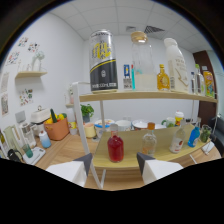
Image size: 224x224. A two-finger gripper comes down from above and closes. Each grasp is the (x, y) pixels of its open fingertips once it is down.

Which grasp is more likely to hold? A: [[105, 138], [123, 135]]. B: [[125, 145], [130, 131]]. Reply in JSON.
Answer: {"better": "A", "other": "misses"}

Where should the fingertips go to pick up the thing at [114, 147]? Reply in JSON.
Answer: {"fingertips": [[102, 139], [125, 134]]}

